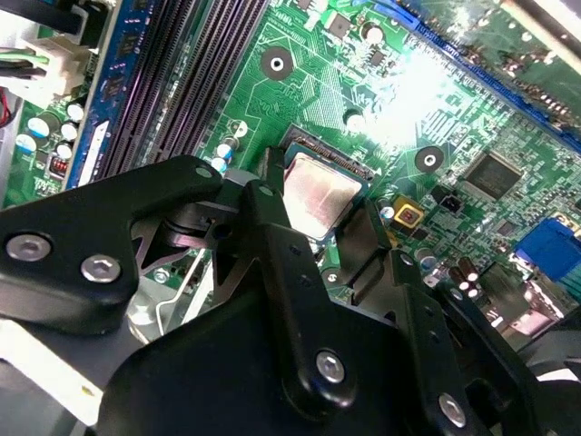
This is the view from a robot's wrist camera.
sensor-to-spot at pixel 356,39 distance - 13 centimeters
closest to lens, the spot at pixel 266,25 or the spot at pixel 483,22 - the spot at pixel 483,22
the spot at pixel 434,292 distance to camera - 12 centimeters
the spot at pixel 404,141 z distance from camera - 15 centimeters
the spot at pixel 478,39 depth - 9 centimeters
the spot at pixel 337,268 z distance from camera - 18 centimeters
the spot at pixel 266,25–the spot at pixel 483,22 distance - 8 centimeters
